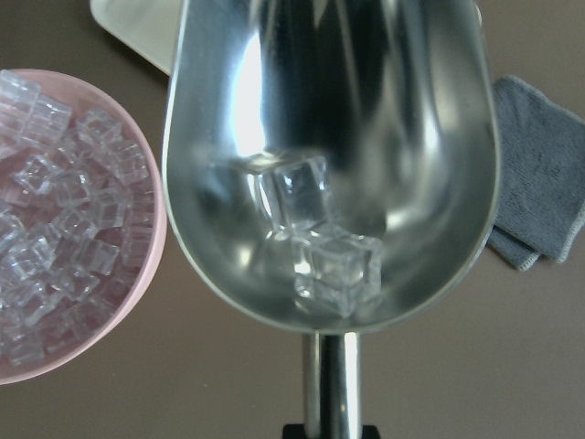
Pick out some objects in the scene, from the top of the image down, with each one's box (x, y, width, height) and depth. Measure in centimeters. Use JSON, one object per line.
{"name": "white tray", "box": [90, 0, 92, 74], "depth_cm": 39.5}
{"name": "pink bowl", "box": [0, 70, 166, 315], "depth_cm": 29.6}
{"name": "gray cloth", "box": [489, 76, 96, 186], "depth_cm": 35.0}
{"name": "clear ice cube", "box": [22, 94, 50, 51], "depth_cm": 30.4}
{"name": "clear ice cube", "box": [76, 107, 46, 38], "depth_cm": 30.2}
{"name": "clear ice cube", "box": [238, 153, 95, 84], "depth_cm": 15.1}
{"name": "clear ice cube", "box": [13, 155, 48, 40], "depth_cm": 31.5}
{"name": "clear ice cube", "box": [53, 169, 38, 38], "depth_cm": 31.4}
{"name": "clear ice cube", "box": [91, 187, 36, 43], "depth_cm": 31.3}
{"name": "clear ice cube", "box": [51, 209, 48, 30], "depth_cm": 31.2}
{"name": "clear ice cube", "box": [292, 224, 90, 93], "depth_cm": 14.1}
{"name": "gray cloth", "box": [488, 227, 51, 44], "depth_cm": 34.5}
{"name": "clear ice cube", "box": [0, 237, 55, 43], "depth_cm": 30.3}
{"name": "clear ice cube", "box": [78, 240, 42, 35], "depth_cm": 30.4}
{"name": "clear ice cube", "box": [37, 313, 43, 41], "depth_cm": 28.0}
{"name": "clear ice cube", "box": [7, 329, 38, 38], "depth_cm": 27.2}

